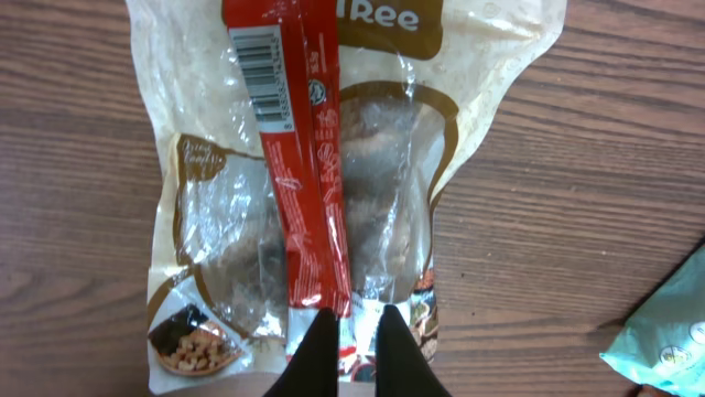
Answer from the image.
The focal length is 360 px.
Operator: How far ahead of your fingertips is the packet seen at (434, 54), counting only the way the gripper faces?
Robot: 55 millimeters
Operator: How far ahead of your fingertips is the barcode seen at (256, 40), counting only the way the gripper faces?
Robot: 49 millimeters
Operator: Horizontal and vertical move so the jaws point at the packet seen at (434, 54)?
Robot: Right: 27 millimeters, then up: 63 millimeters
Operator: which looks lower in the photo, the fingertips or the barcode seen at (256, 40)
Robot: The fingertips
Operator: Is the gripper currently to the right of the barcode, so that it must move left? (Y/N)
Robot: Y
